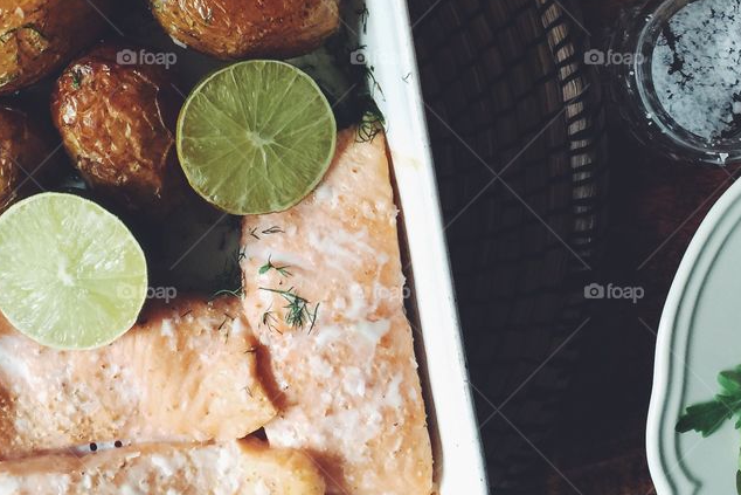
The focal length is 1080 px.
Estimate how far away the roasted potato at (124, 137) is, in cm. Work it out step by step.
Endpoints: (115, 46), (117, 202)
True size ≈ 4.8 cm
Size in pixels = √((117 - 115)² + (202 - 46)²) = 156 px
Depth = focal length · true size / size in pixels = 1080 · 4.8 / 156 = 33.2 cm
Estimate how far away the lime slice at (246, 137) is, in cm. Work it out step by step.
Endpoints: (175, 137), (337, 137)
True size ≈ 5.0 cm
Size in pixels = 337 - 175 = 162 px
Depth = focal length · true size / size in pixels = 1080 · 5.0 / 162 = 33.3 cm
